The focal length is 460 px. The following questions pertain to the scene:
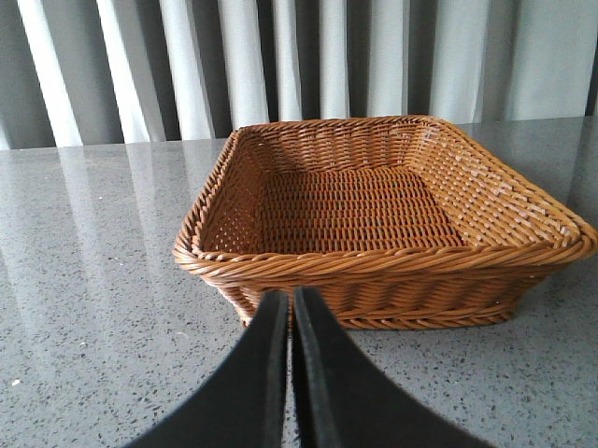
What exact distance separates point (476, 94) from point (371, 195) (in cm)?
39.6

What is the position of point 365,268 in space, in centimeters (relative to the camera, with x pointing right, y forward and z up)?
(3.5, 24.4, -3.5)

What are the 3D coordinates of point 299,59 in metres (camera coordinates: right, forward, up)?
(0.000, 0.741, 0.233)

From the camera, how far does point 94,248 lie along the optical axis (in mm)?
425

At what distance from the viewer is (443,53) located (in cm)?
74.0

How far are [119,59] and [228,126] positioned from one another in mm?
199

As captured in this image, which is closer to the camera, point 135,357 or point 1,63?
point 135,357

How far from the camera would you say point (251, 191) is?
1.502 ft

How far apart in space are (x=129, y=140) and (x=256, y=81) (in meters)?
0.24

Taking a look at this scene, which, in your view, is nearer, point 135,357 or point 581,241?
point 581,241

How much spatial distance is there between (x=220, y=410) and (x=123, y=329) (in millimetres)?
277

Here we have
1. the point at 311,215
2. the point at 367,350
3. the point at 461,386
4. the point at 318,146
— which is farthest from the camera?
the point at 318,146

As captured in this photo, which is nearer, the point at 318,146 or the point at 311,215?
the point at 311,215

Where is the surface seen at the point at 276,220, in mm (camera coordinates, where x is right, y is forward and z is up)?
(-22, 429, -16)

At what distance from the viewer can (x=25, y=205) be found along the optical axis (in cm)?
53.7

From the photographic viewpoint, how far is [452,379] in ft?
0.83

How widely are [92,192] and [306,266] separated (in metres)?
0.41

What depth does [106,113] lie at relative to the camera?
2.574 ft

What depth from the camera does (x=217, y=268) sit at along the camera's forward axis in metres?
0.25

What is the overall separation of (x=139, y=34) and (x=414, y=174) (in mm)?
487

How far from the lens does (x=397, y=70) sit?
2.417ft

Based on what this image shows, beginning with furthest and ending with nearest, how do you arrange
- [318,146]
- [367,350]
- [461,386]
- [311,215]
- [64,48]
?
[64,48], [318,146], [311,215], [367,350], [461,386]

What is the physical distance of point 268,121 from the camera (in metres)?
0.78
